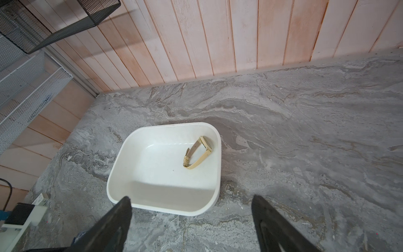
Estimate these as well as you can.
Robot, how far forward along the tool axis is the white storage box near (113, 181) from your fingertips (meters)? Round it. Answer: 0.16 meters
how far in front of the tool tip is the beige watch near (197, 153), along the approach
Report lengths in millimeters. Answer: 211 millimeters
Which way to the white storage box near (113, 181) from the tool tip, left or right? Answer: left
